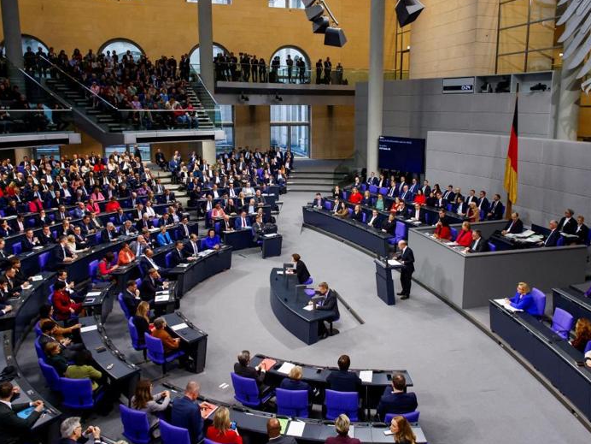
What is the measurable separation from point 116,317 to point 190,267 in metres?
1.94

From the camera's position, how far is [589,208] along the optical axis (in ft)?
42.9

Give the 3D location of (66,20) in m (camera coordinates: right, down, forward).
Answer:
(-11.57, -10.13, 24.90)

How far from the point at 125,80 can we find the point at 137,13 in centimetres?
585

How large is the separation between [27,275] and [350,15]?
24670 mm

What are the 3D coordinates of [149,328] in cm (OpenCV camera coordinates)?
(-229, 166, 808)

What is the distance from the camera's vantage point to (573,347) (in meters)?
7.26

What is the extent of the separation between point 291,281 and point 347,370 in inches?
163

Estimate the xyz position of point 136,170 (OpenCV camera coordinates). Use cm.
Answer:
(-635, -207, 2009)

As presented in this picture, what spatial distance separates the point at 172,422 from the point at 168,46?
2490 centimetres

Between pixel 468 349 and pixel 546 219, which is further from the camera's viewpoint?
pixel 546 219

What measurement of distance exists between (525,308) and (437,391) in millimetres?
2311

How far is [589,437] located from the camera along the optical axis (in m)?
6.43

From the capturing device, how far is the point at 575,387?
22.4 ft

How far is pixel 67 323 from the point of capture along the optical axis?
27.3 feet

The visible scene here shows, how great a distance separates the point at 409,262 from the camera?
10.7 m

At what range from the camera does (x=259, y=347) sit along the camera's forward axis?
29.1ft

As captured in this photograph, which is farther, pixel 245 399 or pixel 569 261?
pixel 569 261

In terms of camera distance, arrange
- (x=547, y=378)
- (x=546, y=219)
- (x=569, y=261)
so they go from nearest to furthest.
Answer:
(x=547, y=378), (x=569, y=261), (x=546, y=219)

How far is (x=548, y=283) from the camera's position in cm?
1048

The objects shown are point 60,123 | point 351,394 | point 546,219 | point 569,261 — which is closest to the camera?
point 351,394

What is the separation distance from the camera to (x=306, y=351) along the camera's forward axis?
28.8ft

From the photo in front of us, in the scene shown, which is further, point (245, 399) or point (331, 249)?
point (331, 249)
